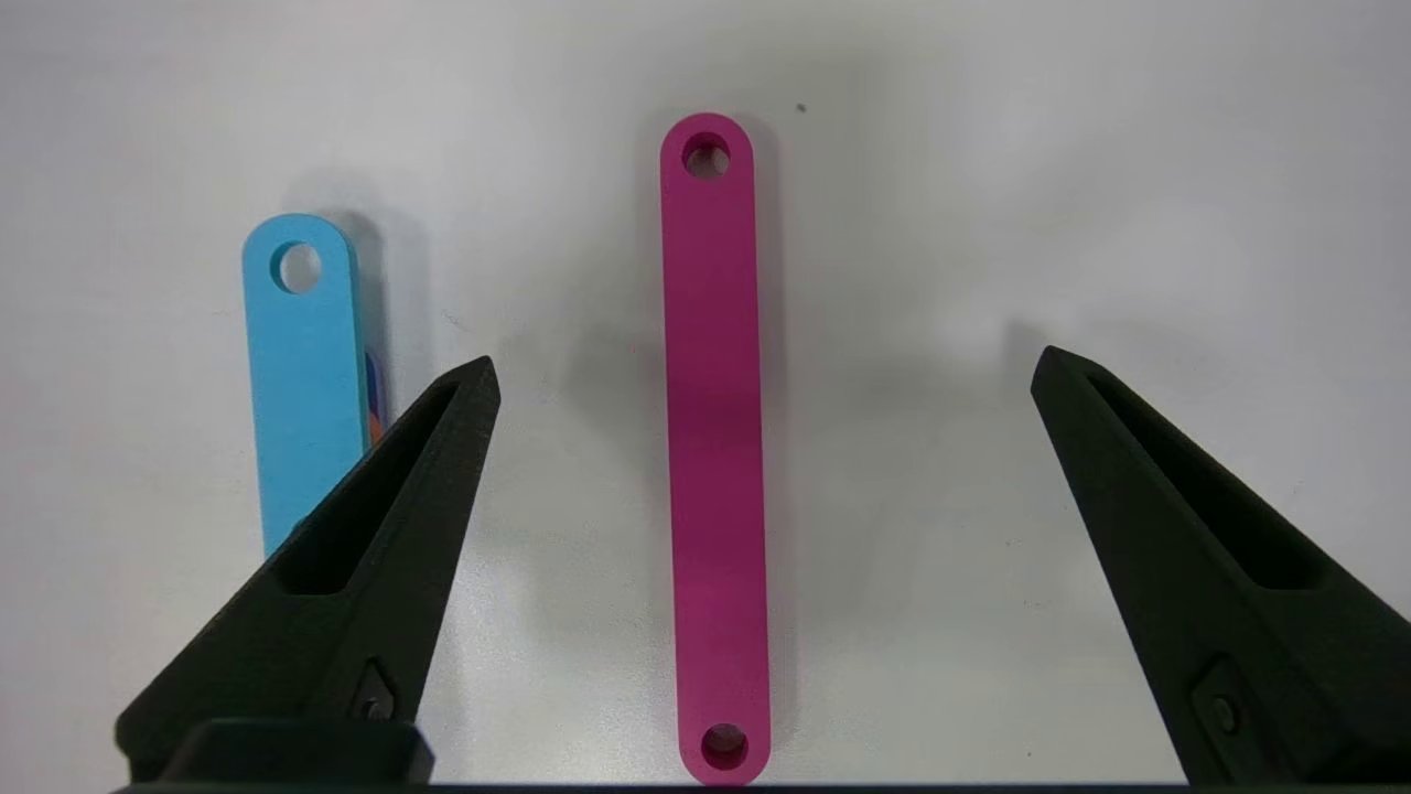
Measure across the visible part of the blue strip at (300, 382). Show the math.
Real size ≈ 2.1 cm
Edges: (252, 386), (365, 378)
Size in the image = √((365 − 252)² + (386 − 378)²) = 113 px
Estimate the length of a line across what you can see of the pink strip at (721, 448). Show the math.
Real size ≈ 1.7 cm
Edges: (670, 450), (761, 447)
Size in the image = √((761 − 670)² + (450 − 447)²) = 91 px
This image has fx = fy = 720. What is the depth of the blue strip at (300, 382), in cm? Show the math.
Depth = focal length × real size ÷ size in the image = 720 × 2.1 ÷ 113 = 13.4 cm
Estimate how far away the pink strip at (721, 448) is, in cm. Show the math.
Depth = focal length × real size ÷ size in the image = 720 × 1.7 ÷ 91 = 13.5 cm
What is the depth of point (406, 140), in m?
0.142
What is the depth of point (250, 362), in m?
0.130
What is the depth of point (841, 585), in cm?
14.2
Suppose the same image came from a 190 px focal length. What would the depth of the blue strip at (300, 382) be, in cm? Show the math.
Depth = focal length × real size ÷ size in the image = 190 × 2.1 ÷ 113 = 3.5 cm
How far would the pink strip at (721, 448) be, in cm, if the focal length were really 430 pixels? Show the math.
Depth = focal length × real size ÷ size in the image = 430 × 1.7 ÷ 91 = 8.0 cm
